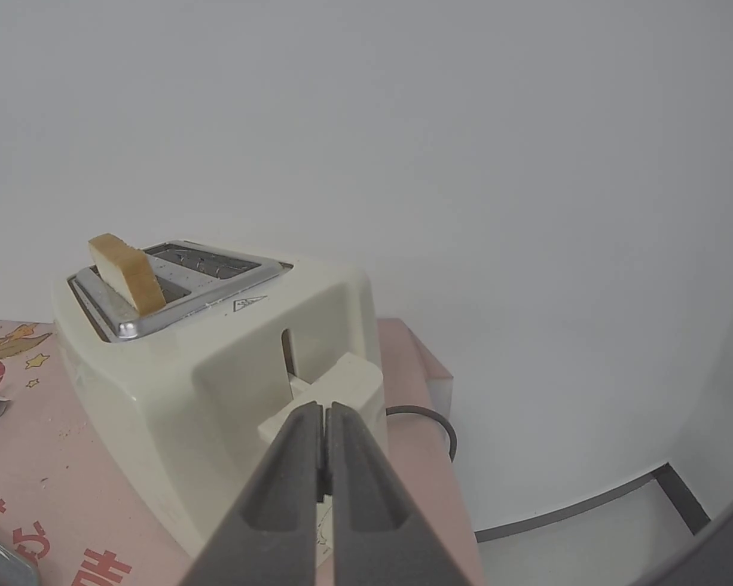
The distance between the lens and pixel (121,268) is 0.10 m.
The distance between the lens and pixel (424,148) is 0.31 m.
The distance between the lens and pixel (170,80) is 0.26 m.
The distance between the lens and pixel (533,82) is 0.29 m.
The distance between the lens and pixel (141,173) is 0.30 m.
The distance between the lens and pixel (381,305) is 0.39 m.
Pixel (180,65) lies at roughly 0.26 m from the camera.
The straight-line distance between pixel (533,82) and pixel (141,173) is 0.49 m.
